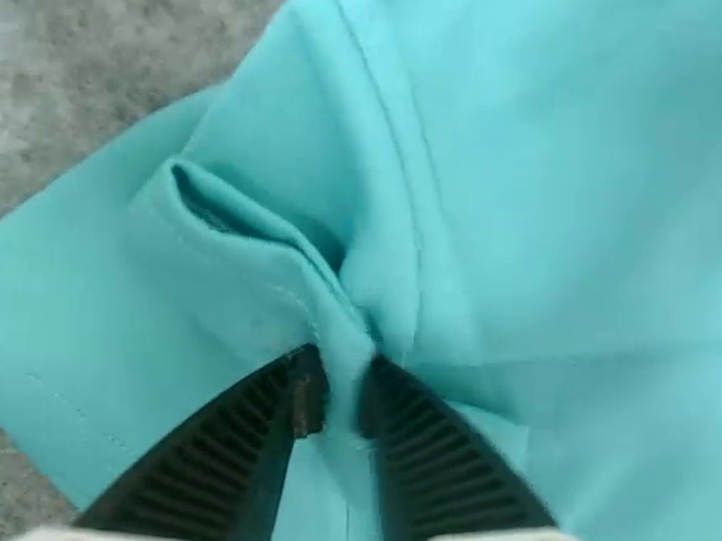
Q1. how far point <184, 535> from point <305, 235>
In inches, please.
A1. 2.6 in

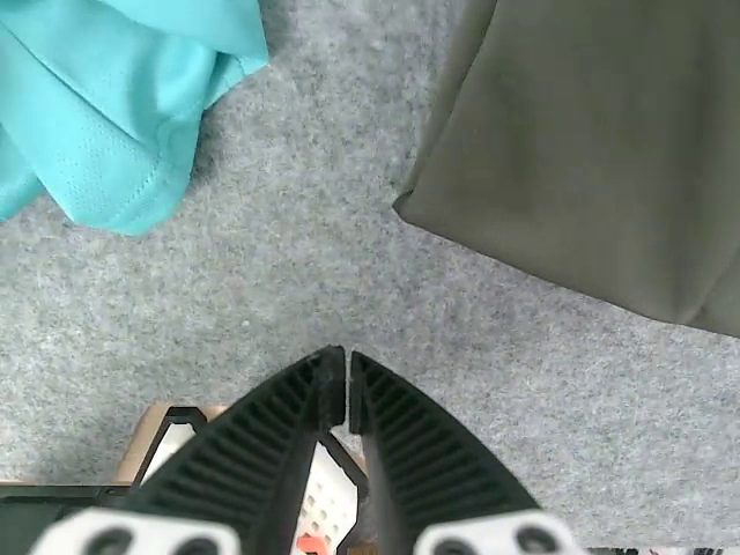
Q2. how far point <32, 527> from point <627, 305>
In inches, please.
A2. 11.6 in

